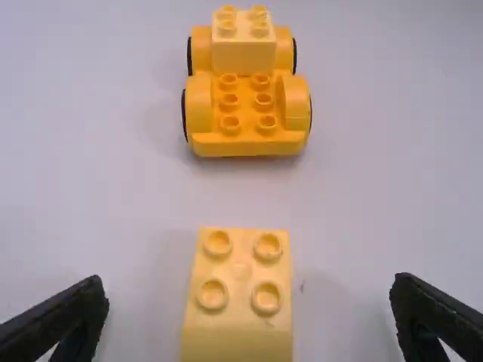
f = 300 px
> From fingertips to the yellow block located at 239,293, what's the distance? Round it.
approx. 0.01 m
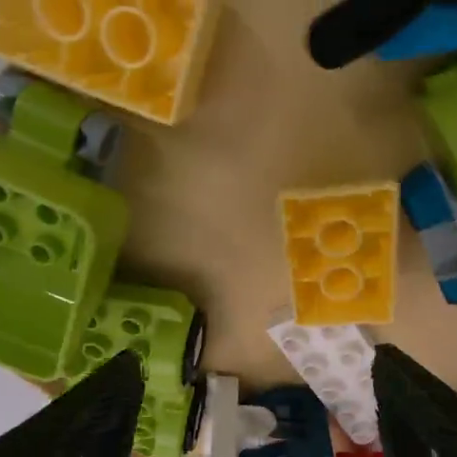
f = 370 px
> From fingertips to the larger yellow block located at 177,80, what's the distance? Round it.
approx. 0.08 m
